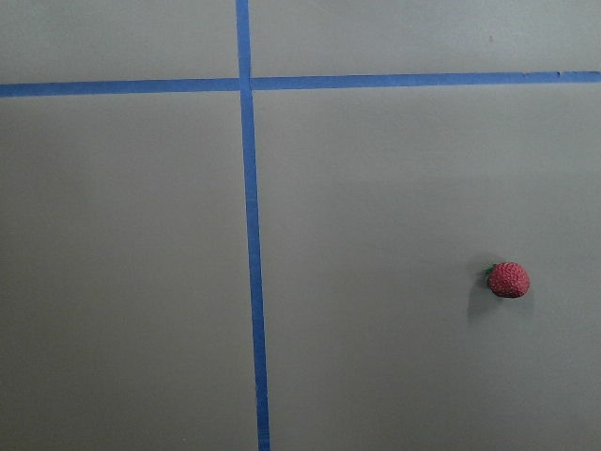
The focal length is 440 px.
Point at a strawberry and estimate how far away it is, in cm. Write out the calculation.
Location: (508, 277)
Endpoints: (508, 262), (508, 297)
Apparent size = 297 − 262 = 35 px
Physical size ≈ 2.9 cm
Depth = focal length × physical size / apparent size = 440 × 2.9 / 35 = 36.5 cm
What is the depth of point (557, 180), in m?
0.375
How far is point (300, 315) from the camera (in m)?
0.367
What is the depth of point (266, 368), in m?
0.368
